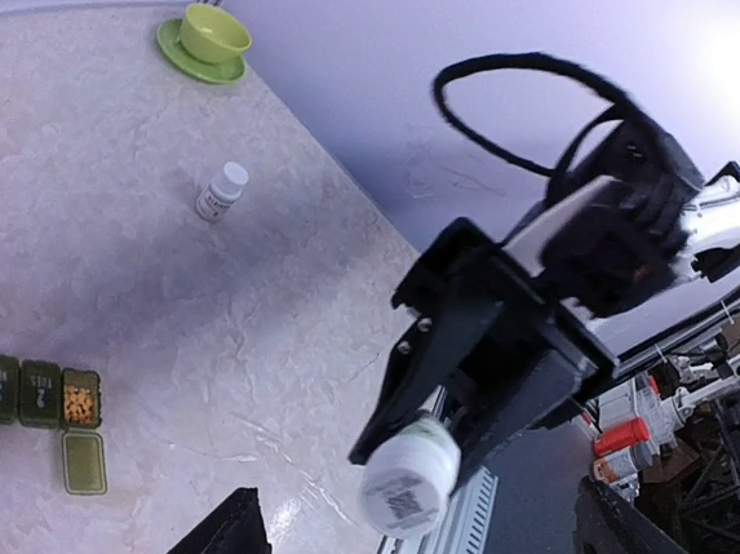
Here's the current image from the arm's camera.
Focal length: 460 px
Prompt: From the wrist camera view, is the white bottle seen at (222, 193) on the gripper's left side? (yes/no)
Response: yes

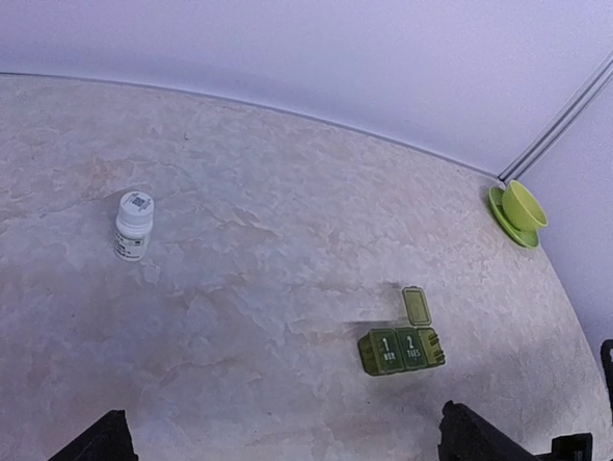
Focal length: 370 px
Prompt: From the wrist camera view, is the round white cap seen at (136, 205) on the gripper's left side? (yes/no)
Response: yes

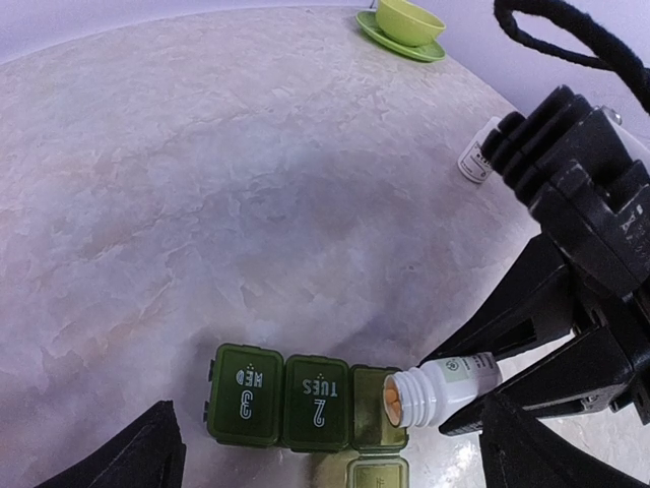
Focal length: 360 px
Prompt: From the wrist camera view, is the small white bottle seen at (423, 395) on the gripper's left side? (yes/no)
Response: no

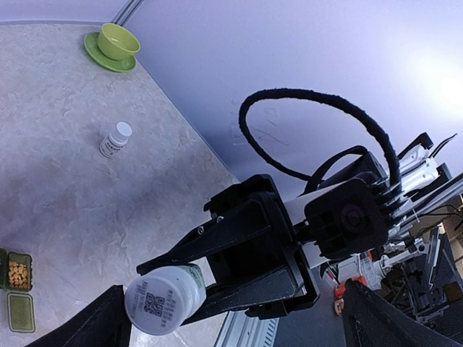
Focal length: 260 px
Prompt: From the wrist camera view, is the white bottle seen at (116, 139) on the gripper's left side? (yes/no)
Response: yes

